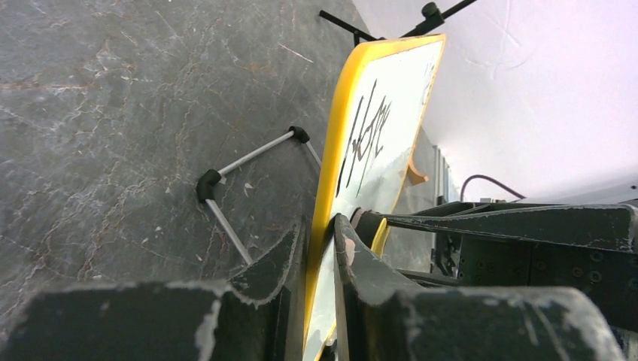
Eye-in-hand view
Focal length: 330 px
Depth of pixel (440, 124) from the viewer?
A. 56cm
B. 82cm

B

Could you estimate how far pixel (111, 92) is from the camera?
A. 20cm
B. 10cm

A

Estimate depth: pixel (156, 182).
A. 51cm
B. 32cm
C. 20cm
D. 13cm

C

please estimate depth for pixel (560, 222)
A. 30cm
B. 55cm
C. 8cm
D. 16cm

D

